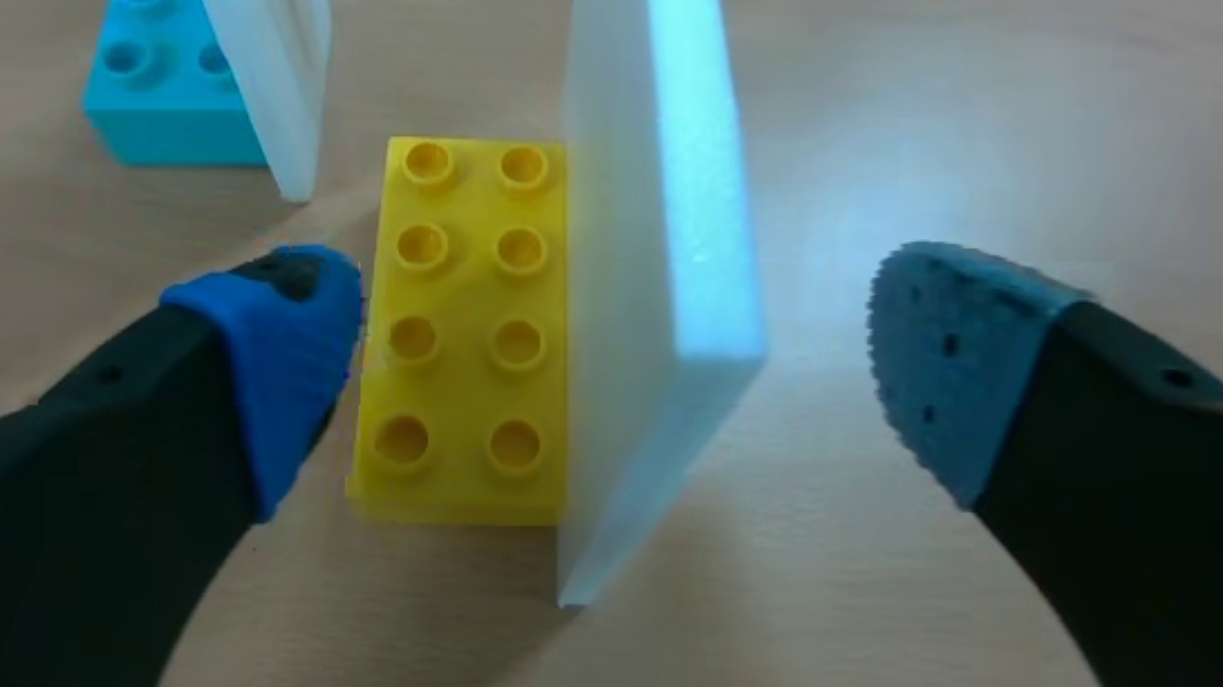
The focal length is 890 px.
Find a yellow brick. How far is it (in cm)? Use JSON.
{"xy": [464, 325], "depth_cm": 13.9}
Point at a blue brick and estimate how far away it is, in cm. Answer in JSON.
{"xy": [169, 95], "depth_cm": 15.1}
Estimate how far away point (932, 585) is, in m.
0.144
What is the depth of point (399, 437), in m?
0.131
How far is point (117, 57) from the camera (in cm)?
15.5
